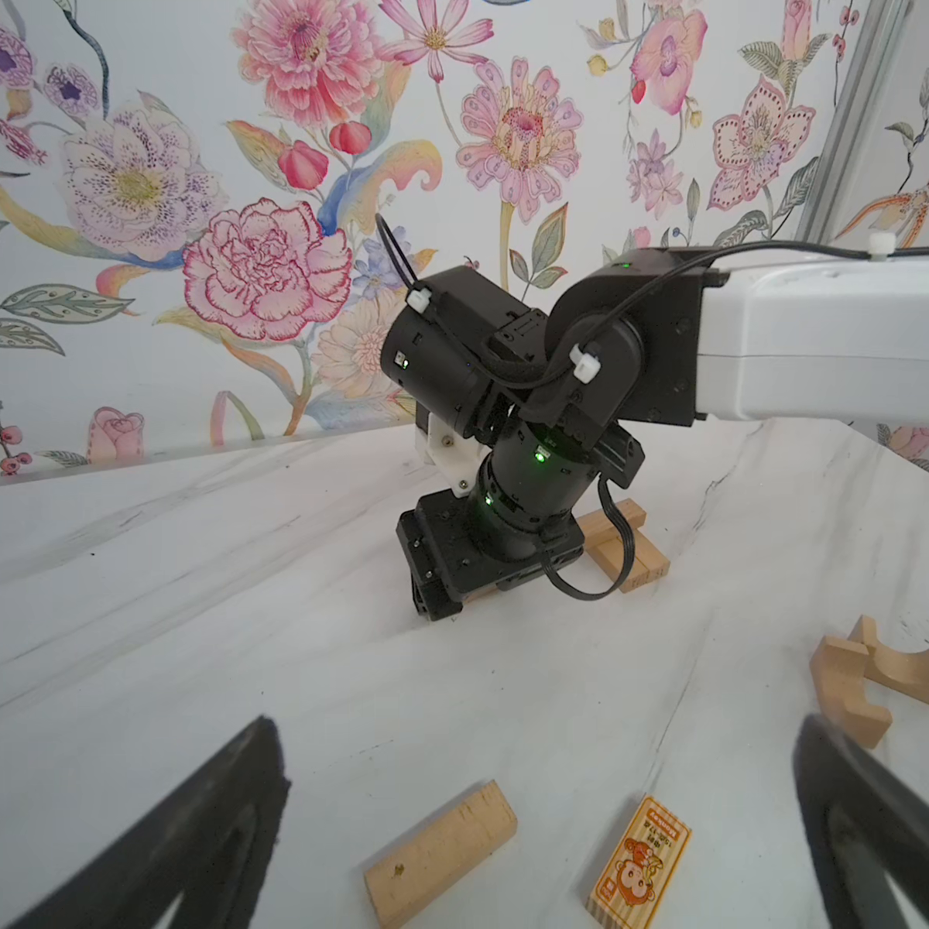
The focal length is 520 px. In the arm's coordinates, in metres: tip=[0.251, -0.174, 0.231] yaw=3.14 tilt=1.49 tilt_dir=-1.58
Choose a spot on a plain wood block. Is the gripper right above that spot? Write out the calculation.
Plain wood block: at (467, 834)
Where the gripper would land: below the image
Error right in the image ≈ -0.013 m
Error up in the image ≈ 0.082 m
Image right, in the arm's axes = (cos(yaw), sin(yaw)) = (cos(3.14), sin(3.14)) = (-1.000, 0.002)
Image up, in the arm's axes = (-sin(yaw), cos(yaw)) = (-0.002, -1.000)
Move = error right × image right + error up × image up = -0.013 × (-1.000, 0.002) + 0.082 × (-0.002, -1.000) = (0.013, -0.082) m
Target = tip + move = (0.251, -0.174) + (0.013, -0.082) = (0.264, -0.256) m
Distance to move = √(0.013² + (-0.082)²) = 0.083 m
Lined up (within 0.02 m)? 0.083 ≥ 0.02, so no
